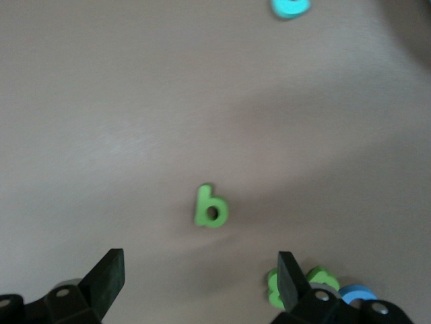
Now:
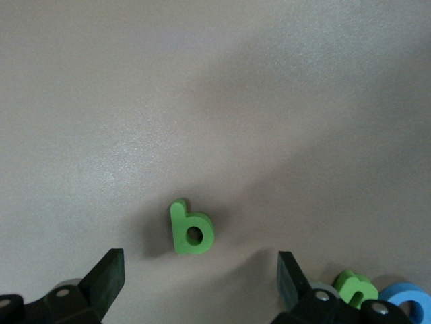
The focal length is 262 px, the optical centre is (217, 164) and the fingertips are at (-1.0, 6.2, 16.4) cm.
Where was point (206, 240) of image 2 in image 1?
[220, 218]
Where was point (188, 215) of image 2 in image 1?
[211, 197]
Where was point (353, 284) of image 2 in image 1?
[322, 277]
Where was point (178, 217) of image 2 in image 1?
[203, 197]
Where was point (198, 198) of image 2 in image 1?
[222, 185]
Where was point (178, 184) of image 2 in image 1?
[208, 172]
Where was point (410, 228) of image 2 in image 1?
[375, 245]
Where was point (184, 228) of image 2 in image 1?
[205, 206]
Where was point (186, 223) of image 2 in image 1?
[208, 202]
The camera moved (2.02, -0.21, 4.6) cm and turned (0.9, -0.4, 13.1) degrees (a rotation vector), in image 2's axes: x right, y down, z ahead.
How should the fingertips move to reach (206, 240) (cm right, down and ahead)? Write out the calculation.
In image 1: (220, 218)
Lens distortion: small
With the camera's turn undone = (220, 218) rotated by (-0.9, 0.4, -13.1) degrees = (235, 220)
Shift in x = 235 - 206 = 29 px
Pixels from centre = 235 - 217 = 18 px
Depth = (focal length · move right - pixels from centre · move ahead) / shift = (262 · 2.02 - 18 · 4.6) / 29 = (529.24 - 82.8) / 29 = 446.44 / 29 = 15.4 cm
Right of the camera = (x - centre x) · depth / focal length = (206 - 217) · 15.4 / 262 = -0.6 cm
Down from the camera = (y - centre y) · depth / focal length = (240 - 164) · 15.4 / 262 = 4.5 cm
From the fingertips = (right, down, depth) - fingertips = (-0.6, 4.5, 15.4) - (-1.0, 6.2, 16.4) = (0.4, -1.7, -1.0) cm
Would the fingertips close on that exact spot? no
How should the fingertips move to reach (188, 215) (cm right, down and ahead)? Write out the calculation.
In image 1: (211, 197)
Lens distortion: small
With the camera's turn undone = (211, 197) rotated by (-0.9, 0.4, -13.1) degrees = (221, 201)
Shift in x = 221 - 188 = 33 px
Pixels from centre = 221 - 217 = 4 px
Depth = (focal length · move right - pixels from centre · move ahead) / shift = (262 · 2.02 - 4 · 4.6) / 33 = (529.24 - 18.4) / 33 = 510.84 / 33 = 15.5 cm
Right of the camera = (x - centre x) · depth / focal length = (188 - 217) · 15.5 / 262 = -1.7 cm
Down from the camera = (y - centre y) · depth / focal length = (215 - 164) · 15.5 / 262 = 3.0 cm
From the fingertips = (right, down, depth) - fingertips = (-1.7, 3.0, 15.5) - (-1.0, 6.2, 16.4) = (-0.7, -3.2, -0.9) cm
Would the fingertips close on that exact spot? no
